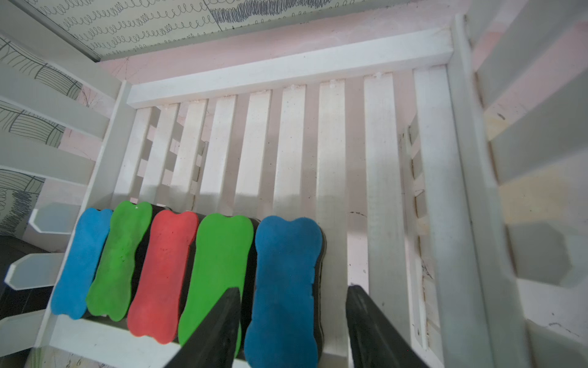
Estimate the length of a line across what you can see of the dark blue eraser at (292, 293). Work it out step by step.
Real size ≈ 3.4 cm
Endpoints: (254, 291), (319, 295)
Size in the image = √((319 − 254)² + (295 − 291)²) = 65 px
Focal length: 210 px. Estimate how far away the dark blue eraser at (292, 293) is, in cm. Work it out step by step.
Distance = focal length × real size ÷ size in the image = 210 × 3.4 ÷ 65 = 11.0 cm
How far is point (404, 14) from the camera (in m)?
0.306
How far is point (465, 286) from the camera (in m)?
0.101
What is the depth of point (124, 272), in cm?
13.5
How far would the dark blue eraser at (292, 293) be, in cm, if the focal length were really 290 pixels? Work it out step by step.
Distance = focal length × real size ÷ size in the image = 290 × 3.4 ÷ 65 = 15.2 cm
